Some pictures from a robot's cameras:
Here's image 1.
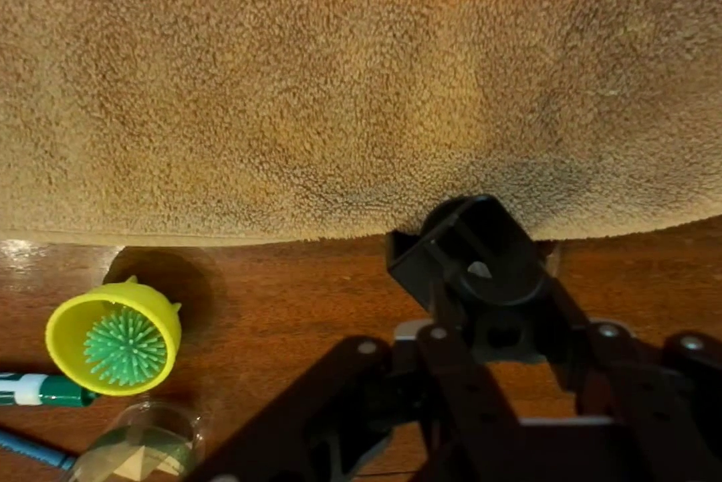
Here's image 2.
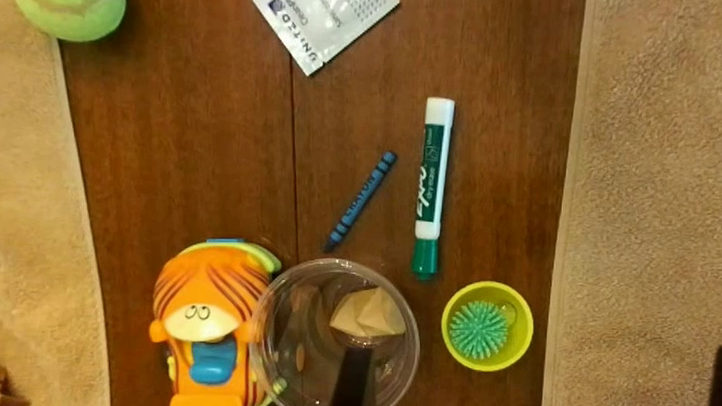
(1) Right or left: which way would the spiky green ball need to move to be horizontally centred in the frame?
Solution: left
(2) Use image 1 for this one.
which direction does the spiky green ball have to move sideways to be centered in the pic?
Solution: right
